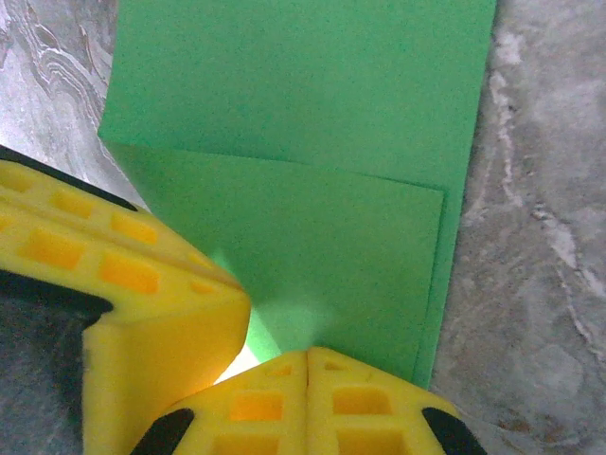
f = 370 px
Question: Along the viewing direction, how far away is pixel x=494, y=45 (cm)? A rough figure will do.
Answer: approximately 6 centimeters

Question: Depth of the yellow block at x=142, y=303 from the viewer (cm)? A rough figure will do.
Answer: approximately 6 centimeters

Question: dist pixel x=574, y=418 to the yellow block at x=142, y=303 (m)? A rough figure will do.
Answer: approximately 0.08 meters

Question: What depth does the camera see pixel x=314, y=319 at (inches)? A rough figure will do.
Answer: approximately 4 inches

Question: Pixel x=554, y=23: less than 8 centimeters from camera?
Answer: yes

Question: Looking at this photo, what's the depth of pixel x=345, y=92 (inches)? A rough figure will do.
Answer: approximately 3 inches

